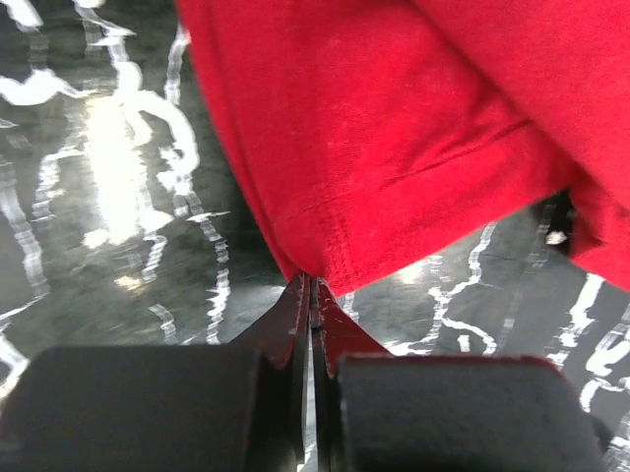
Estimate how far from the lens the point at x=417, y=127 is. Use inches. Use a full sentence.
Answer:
Seen from the camera, the point at x=417, y=127 lies at a depth of 5.3 in.
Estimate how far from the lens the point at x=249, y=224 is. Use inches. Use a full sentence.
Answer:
Seen from the camera, the point at x=249, y=224 lies at a depth of 5.5 in.
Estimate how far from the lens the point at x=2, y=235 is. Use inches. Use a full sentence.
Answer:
Seen from the camera, the point at x=2, y=235 lies at a depth of 4.8 in.
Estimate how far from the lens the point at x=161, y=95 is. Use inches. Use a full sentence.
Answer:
Seen from the camera, the point at x=161, y=95 lies at a depth of 4.6 in.
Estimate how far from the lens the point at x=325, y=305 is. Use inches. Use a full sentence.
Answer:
Seen from the camera, the point at x=325, y=305 lies at a depth of 4.5 in.
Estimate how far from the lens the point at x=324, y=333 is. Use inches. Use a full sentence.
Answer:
Seen from the camera, the point at x=324, y=333 lies at a depth of 3.7 in.
